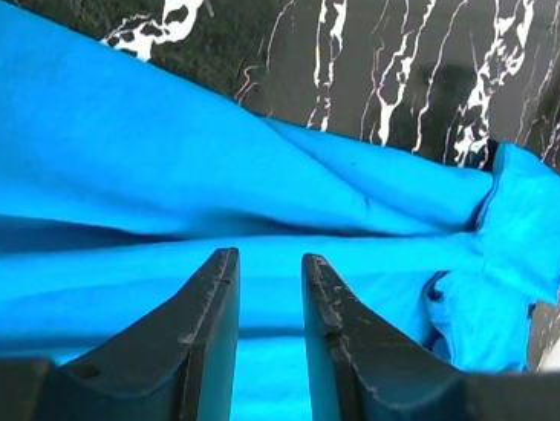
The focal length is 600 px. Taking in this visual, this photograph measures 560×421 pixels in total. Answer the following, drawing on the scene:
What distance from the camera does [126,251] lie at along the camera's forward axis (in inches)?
8.80

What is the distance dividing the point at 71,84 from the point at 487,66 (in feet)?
0.974

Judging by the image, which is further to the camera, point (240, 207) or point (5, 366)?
point (240, 207)

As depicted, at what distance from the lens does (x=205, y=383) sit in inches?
3.64

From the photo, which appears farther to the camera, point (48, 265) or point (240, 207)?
point (240, 207)

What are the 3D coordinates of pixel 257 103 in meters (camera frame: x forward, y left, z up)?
(0.266, 0.010, 0.048)

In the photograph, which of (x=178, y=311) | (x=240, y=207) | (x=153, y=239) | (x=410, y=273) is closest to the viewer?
(x=178, y=311)

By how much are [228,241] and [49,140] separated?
9.2cm

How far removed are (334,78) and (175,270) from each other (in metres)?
0.125

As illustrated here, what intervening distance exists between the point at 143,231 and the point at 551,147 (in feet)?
1.358

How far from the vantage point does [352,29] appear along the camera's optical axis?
295mm

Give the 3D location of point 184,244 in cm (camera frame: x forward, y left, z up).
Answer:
(24.1, 3.9, -1.3)

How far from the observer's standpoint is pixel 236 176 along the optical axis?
0.248 metres

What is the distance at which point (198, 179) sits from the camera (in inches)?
9.53

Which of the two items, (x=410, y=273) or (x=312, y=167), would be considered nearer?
(x=312, y=167)

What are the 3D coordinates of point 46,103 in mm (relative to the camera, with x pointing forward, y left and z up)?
(186, 74, 34)

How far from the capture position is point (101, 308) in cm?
23.7

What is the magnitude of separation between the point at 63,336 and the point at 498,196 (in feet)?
1.041

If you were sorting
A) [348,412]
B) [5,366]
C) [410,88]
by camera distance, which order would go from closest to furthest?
[5,366] < [348,412] < [410,88]

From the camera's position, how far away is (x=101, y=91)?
0.655ft

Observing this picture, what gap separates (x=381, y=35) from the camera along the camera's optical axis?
1.021 ft

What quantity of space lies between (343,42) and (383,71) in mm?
39

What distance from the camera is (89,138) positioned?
0.663ft
